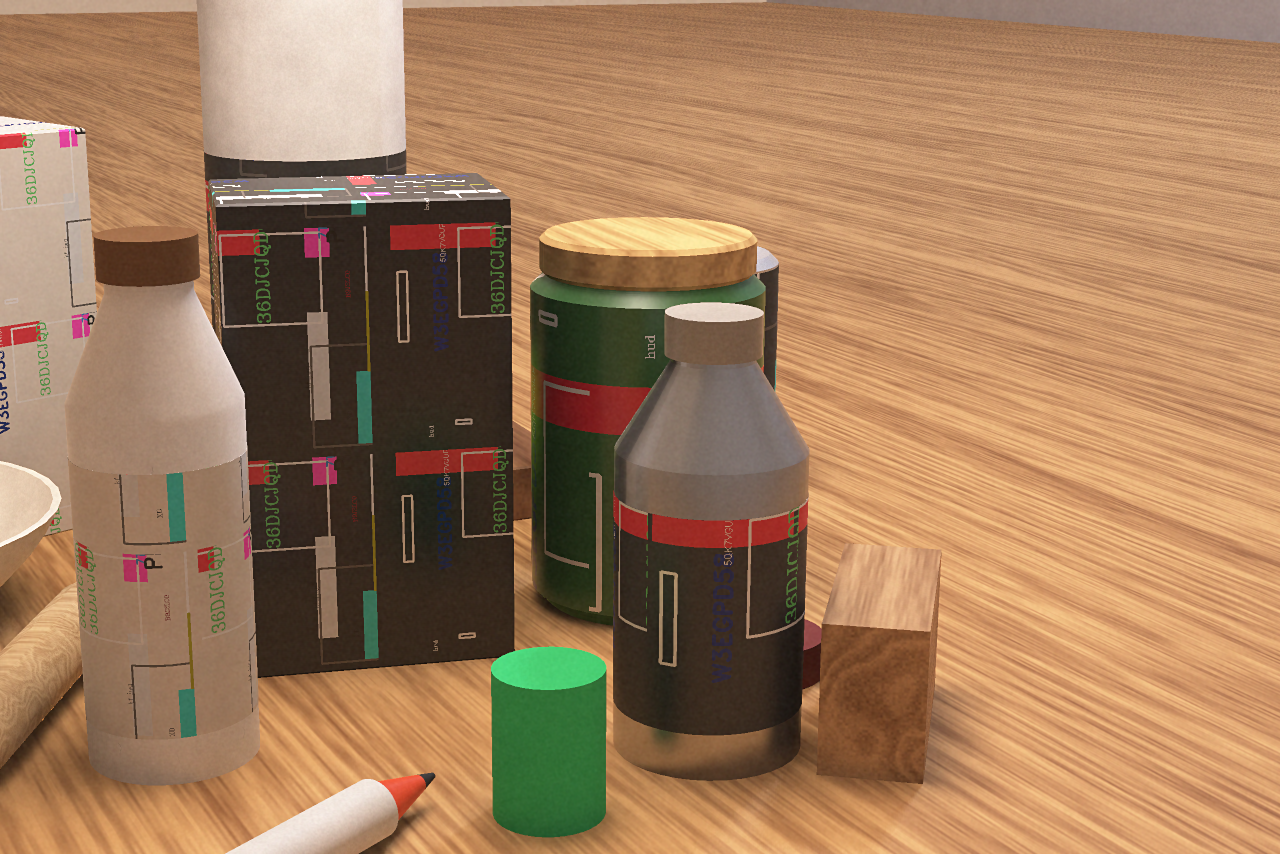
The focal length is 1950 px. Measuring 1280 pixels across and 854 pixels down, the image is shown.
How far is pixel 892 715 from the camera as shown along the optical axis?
0.591 m

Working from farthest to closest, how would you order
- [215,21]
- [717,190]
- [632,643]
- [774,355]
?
[717,190] → [774,355] → [215,21] → [632,643]

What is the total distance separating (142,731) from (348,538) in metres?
0.110

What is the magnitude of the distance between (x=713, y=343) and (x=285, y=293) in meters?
0.154

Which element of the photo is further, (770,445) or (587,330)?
(587,330)

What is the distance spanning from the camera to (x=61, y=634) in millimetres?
647

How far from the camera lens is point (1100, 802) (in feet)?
1.915

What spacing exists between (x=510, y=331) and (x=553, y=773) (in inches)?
6.78

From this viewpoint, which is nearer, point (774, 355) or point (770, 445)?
point (770, 445)

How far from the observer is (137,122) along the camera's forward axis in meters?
2.432

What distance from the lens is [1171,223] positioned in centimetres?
169.3

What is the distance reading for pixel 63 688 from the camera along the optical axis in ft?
2.084

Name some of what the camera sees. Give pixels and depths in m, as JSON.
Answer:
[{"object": "box", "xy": [372, 414], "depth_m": 0.659}]

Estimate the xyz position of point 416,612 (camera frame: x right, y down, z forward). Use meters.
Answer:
(-0.078, 0.065, 0.680)

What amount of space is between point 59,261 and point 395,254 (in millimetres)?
223

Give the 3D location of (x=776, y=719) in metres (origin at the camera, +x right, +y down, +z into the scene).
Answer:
(0.042, 0.090, 0.599)

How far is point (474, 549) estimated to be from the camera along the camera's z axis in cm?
68.0

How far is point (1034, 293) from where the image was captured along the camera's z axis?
1.373m
